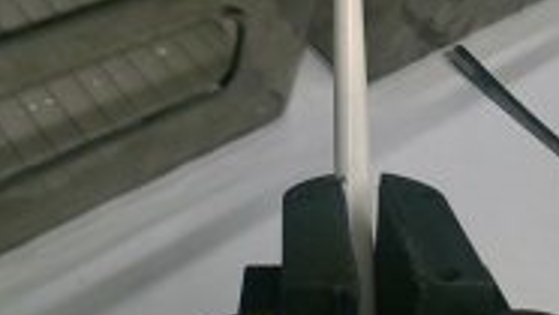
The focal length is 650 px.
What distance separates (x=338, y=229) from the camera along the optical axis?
8.6cm

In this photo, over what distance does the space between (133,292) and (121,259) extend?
0.011 m

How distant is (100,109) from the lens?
8.76 inches

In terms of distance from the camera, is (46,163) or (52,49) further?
(46,163)

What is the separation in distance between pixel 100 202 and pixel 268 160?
0.191 ft

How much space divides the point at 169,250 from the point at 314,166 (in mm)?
60

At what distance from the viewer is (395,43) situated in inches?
9.62

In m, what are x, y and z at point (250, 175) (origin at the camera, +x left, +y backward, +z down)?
(0.009, -0.220, 0.006)

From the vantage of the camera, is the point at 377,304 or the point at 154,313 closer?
the point at 377,304

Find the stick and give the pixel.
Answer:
[344,10]

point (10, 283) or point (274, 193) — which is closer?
point (10, 283)

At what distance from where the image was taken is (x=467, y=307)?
7.3cm

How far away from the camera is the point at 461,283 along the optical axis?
0.073 meters

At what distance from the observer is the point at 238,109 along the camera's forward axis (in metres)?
0.214

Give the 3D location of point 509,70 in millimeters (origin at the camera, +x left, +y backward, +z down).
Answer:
(-98, -278, -37)

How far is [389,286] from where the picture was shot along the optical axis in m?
0.086

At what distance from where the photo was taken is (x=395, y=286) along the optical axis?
83mm

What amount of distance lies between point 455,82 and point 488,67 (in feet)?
0.068
